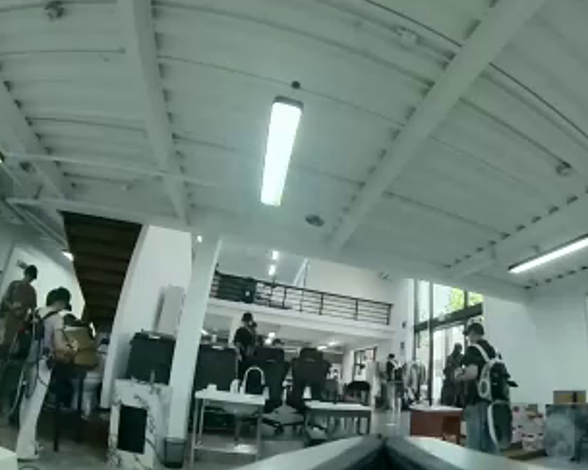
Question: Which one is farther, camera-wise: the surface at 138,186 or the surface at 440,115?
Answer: The surface at 138,186 is more distant.

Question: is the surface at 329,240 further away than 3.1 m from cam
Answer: yes

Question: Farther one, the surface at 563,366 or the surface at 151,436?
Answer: The surface at 563,366 is farther.

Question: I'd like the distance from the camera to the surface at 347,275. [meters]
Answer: 6.26 m or so.

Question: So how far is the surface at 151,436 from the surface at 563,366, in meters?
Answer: Best guess: 6.16 m.

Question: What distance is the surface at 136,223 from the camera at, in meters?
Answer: Approximately 4.61 m.

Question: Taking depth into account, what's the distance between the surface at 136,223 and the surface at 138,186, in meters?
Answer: 0.83 m

